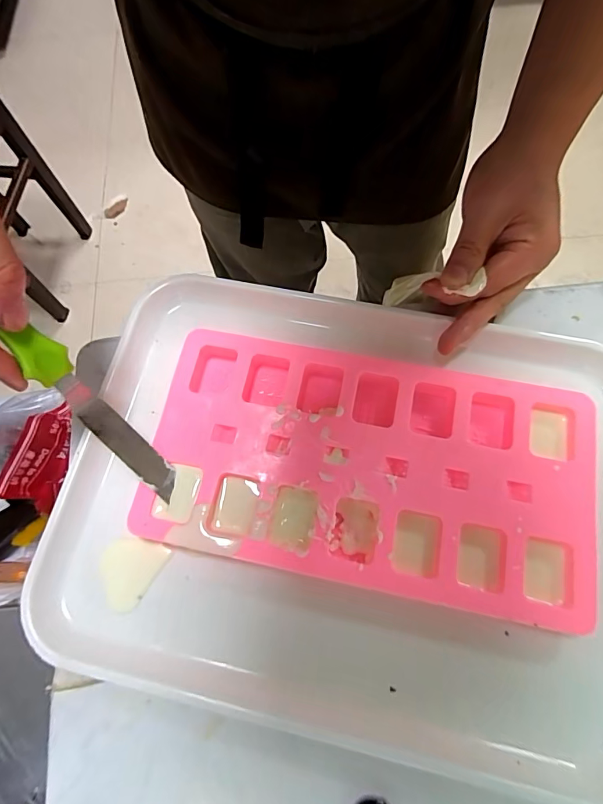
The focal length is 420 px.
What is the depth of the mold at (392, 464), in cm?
28.4
